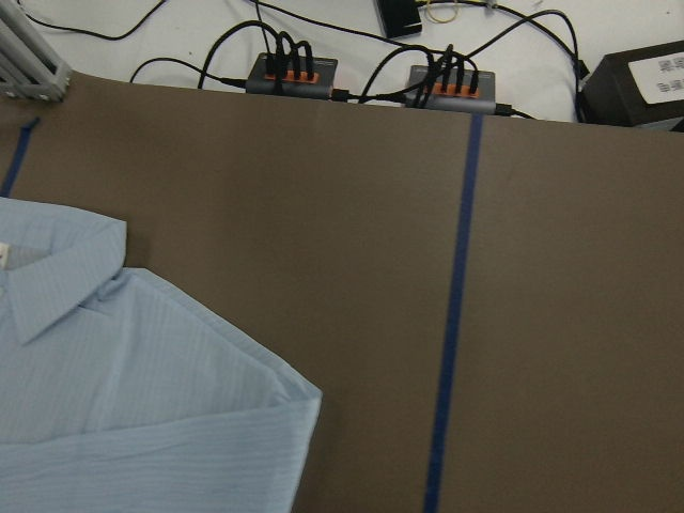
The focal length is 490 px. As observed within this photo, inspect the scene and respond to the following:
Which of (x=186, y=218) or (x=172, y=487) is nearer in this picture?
(x=172, y=487)

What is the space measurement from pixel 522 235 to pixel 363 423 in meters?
0.193

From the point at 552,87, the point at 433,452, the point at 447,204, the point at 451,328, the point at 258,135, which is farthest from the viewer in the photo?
the point at 552,87

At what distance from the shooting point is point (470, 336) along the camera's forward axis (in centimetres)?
37.8

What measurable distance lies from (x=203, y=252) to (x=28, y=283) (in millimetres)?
149

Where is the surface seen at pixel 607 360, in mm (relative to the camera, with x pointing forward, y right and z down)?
(367, 196, 79)

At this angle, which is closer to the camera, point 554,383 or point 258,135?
point 554,383

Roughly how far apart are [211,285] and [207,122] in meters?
0.151

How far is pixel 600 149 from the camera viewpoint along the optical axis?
41.4 cm

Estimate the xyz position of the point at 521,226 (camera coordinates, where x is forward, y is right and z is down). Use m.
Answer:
(0.400, 0.144, -0.023)

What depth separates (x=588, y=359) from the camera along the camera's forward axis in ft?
1.206

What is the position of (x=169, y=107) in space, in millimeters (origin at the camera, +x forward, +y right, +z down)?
(451, -159, -135)

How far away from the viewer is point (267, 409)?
370 mm

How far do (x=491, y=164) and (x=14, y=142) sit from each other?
0.427 meters

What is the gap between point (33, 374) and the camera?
39.0cm

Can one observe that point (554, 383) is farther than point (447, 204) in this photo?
No

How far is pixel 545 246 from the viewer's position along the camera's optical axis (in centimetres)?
39.4

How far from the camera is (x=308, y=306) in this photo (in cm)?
39.2

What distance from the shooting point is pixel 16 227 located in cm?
42.6

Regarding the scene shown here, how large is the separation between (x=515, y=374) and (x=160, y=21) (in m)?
0.566

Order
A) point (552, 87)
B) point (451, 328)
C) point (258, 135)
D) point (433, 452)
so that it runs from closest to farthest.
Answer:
point (433, 452), point (451, 328), point (258, 135), point (552, 87)

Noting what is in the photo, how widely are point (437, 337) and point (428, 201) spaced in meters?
0.112

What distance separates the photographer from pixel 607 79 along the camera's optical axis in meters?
0.483
